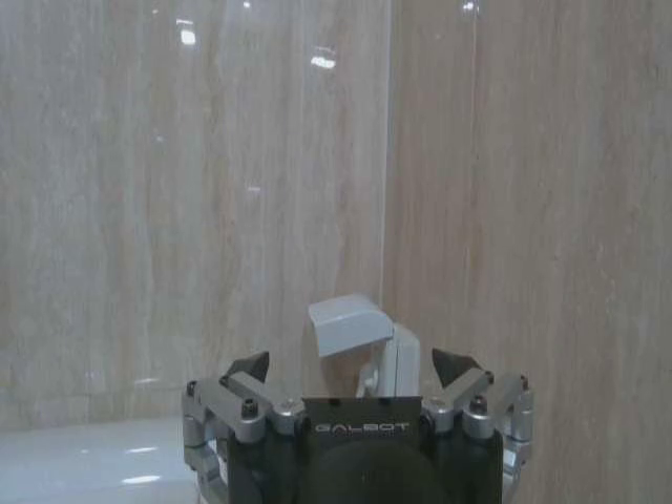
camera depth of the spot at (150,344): 18.5 inches
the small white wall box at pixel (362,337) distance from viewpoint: 18.0 inches
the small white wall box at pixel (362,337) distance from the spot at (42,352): 16.7 inches
